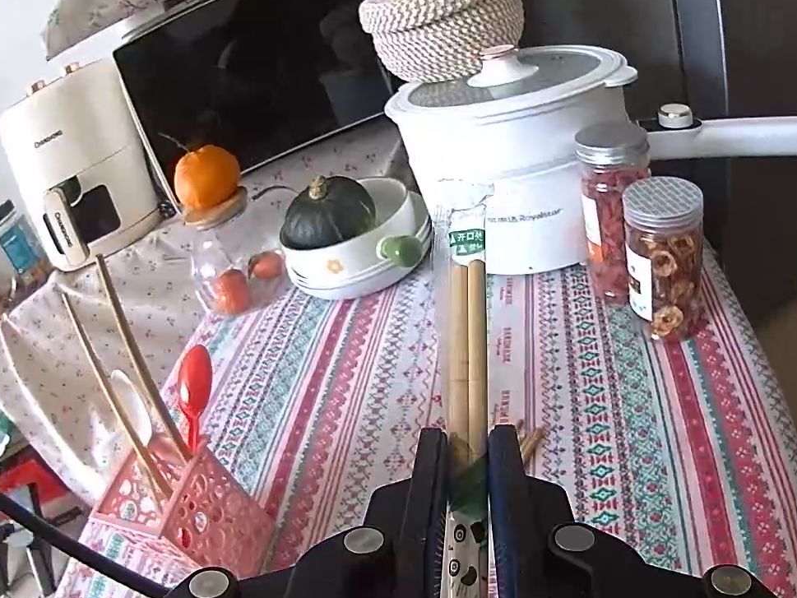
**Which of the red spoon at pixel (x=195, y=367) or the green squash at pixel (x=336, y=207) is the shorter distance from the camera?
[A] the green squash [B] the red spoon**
[B] the red spoon

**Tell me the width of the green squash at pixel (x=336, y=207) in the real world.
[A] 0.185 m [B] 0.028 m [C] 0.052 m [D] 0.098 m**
[D] 0.098 m

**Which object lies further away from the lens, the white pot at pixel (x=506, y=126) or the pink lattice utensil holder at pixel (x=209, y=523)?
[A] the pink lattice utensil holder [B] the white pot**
[B] the white pot

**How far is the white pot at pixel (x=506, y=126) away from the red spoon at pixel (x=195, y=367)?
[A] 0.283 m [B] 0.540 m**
[A] 0.283 m

